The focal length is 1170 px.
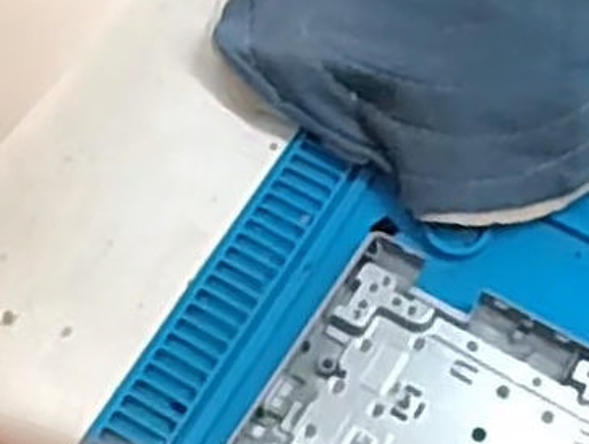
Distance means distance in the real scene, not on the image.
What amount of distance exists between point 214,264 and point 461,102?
108 millimetres

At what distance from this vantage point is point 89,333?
0.41 meters

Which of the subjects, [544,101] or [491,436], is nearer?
[491,436]

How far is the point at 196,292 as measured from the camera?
1.365 ft

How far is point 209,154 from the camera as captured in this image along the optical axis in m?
0.45

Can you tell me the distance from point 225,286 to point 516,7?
6.10 inches

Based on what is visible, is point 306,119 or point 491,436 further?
point 306,119

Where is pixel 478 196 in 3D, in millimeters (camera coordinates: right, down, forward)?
(65, -9, 417)

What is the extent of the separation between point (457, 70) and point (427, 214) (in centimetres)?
5.9

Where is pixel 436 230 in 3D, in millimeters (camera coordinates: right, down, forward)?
(51, 3, 420)

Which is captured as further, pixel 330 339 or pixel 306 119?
pixel 306 119

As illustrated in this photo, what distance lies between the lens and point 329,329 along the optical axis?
1.319 ft

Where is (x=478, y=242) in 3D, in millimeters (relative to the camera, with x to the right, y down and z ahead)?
(66, 7, 420)

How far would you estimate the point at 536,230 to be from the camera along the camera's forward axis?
0.42 m

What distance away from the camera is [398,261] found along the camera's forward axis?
0.41 meters

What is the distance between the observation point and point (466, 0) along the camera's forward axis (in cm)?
45.0

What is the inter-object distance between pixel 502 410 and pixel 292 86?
5.56 inches

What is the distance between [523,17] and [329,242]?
116 millimetres

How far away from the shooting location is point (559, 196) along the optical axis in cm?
42.0

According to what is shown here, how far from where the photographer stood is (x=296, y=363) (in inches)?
15.61

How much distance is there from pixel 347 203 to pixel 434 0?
0.291 feet
